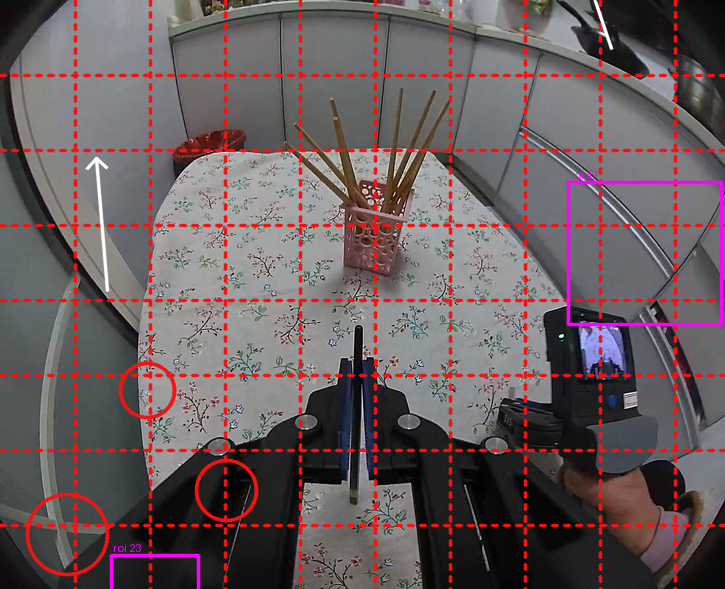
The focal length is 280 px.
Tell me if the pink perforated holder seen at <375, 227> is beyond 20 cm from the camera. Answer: yep
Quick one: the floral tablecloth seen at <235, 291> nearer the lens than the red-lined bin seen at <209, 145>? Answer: yep
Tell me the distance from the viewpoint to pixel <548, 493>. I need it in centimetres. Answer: 4.1 cm
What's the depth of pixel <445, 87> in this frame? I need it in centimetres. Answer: 92.5 cm
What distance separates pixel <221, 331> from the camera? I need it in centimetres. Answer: 31.2 cm
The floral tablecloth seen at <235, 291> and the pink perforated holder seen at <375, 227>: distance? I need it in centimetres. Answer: 20.2 cm
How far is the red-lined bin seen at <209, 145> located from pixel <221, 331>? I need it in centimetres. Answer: 86.1 cm
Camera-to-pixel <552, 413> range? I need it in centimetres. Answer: 15.0 cm
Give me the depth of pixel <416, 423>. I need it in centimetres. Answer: 7.3 cm
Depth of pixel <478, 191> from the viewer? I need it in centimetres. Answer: 115.4 cm
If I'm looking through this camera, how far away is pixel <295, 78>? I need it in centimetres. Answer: 78.2 cm
